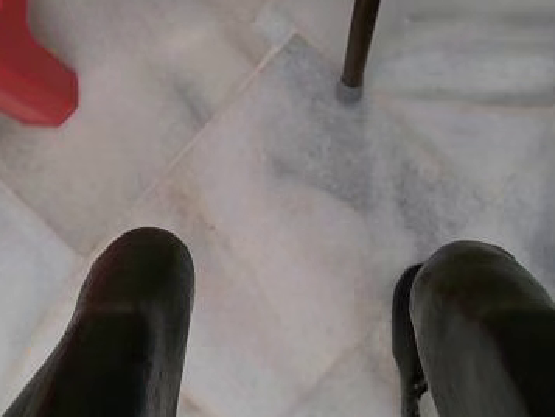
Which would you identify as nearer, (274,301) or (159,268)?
(159,268)

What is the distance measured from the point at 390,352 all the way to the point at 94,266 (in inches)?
22.37

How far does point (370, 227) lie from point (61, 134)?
13.77 inches

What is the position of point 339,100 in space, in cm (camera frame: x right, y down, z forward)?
(6.3, -11.2, 65.4)

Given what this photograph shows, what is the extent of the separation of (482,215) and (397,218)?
85mm

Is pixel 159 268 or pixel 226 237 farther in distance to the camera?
pixel 226 237

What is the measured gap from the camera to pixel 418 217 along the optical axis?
0.64m

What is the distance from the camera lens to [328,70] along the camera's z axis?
657 mm

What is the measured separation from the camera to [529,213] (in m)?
0.63

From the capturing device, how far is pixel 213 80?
0.67 m

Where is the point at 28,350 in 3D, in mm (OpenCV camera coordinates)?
(-273, 156, 664)

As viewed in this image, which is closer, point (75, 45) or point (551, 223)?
point (551, 223)

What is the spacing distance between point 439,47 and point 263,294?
311 millimetres

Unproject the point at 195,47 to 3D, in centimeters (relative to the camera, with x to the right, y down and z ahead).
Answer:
(-8.9, -17.2, 67.3)

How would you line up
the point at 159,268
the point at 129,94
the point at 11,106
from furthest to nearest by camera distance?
the point at 129,94 > the point at 11,106 > the point at 159,268

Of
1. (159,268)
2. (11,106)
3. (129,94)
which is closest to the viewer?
(159,268)

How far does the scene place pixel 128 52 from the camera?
2.230 ft

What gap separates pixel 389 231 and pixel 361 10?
0.22 meters

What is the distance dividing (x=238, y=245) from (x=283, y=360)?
128 mm

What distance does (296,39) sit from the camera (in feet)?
2.17

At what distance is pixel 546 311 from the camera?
0.08m

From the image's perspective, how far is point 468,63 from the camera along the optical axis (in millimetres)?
645

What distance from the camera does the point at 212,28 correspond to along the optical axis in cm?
67.2
